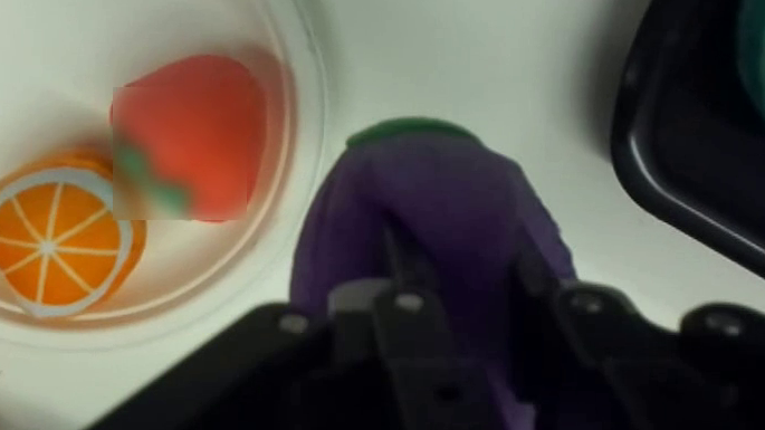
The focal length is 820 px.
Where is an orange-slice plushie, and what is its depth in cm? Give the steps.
Location: (51, 240)
Edge pixels: (24, 167), (99, 302)
Size in the image = sqrt((99 - 24)^2 + (302 - 167)^2) = 154 px
Real size: about 5.1 cm
Depth = focal length * real size / size in the image = 820 * 5.1 / 154 = 27.2 cm
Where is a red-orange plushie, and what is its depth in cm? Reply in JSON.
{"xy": [208, 130], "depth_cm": 26.2}
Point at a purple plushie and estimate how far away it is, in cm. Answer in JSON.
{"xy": [431, 198], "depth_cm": 15.8}
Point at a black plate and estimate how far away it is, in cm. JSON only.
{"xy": [654, 175], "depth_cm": 29.1}
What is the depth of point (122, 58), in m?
0.297
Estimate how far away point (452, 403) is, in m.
0.096
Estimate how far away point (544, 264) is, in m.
0.144
